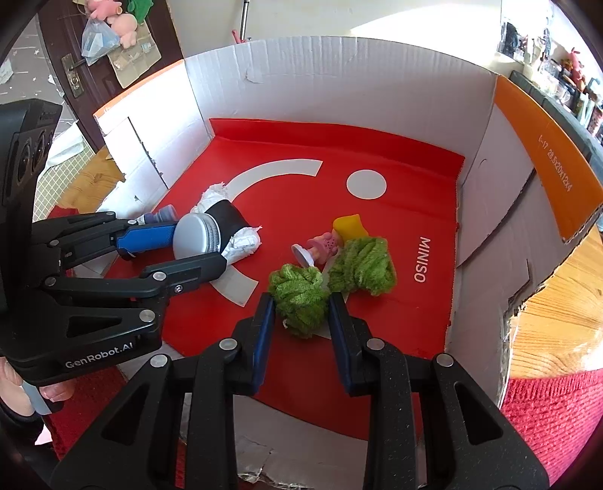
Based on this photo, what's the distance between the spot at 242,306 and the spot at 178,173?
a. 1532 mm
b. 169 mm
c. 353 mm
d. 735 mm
b. 169 mm
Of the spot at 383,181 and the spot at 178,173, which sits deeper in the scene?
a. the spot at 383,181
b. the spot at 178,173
b. the spot at 178,173
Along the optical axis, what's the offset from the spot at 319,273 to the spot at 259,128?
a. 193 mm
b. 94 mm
b. 94 mm
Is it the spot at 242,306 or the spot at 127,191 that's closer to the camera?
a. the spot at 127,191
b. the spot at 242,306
b. the spot at 242,306
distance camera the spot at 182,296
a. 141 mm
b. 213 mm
a. 141 mm
